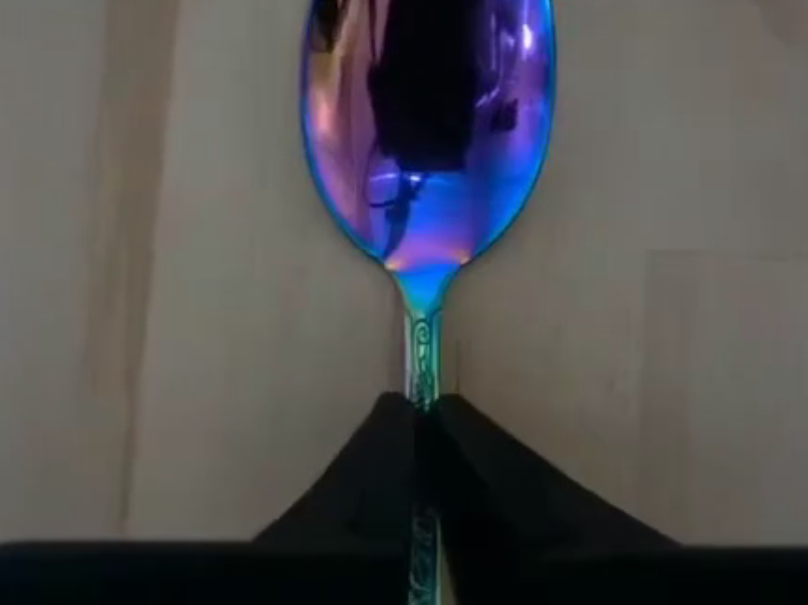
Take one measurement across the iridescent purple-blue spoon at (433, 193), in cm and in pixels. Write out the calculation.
True span ≈ 3.5 cm
Opposite edges: (319, 193), (529, 193)
Span in pixels = 529 - 319 = 210 px
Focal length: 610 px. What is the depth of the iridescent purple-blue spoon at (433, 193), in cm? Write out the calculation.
Distance from the camera = focal length × true span / span in pixels = 610 × 3.5 / 210 = 10.2 cm
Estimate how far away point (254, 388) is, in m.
0.105
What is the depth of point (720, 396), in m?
0.103
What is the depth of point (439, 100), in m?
0.098
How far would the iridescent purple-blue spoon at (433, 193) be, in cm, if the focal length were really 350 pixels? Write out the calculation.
Distance from the camera = focal length × true span / span in pixels = 350 × 3.5 / 210 = 5.8 cm
